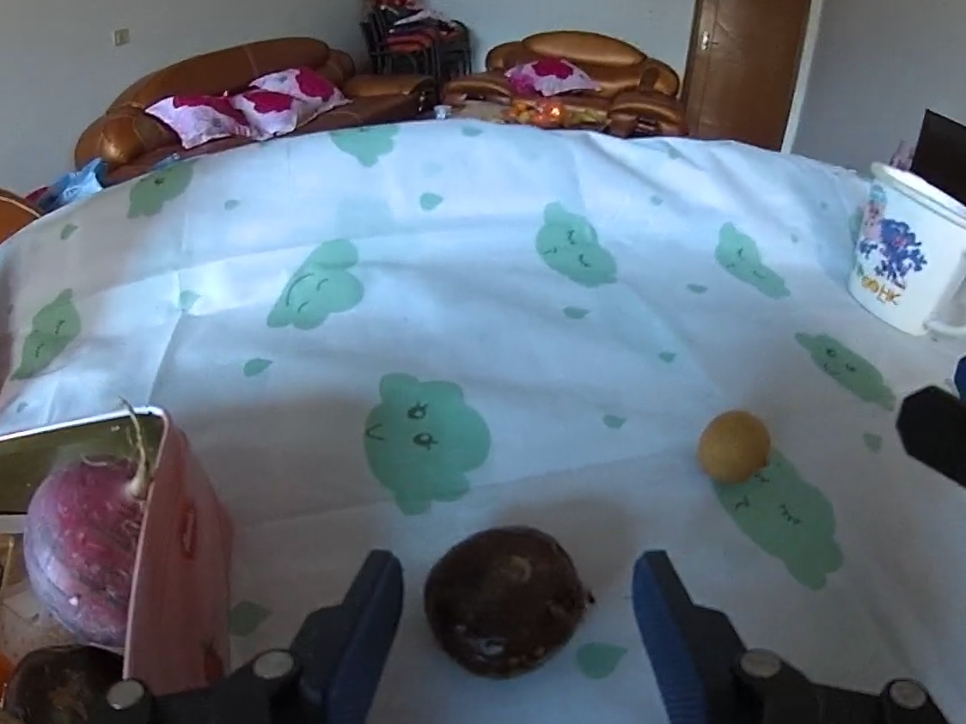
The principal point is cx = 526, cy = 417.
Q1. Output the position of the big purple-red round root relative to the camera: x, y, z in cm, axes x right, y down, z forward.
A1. -10.2, 2.3, 9.1

